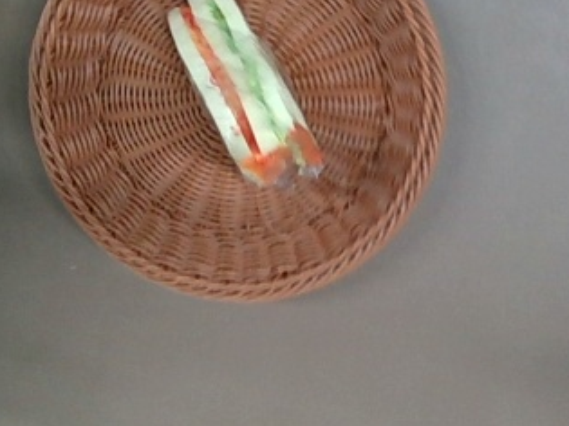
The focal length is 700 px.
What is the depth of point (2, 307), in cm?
59.4
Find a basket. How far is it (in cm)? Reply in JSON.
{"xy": [139, 168], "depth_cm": 54.6}
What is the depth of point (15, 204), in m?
0.572
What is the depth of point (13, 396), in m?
0.614
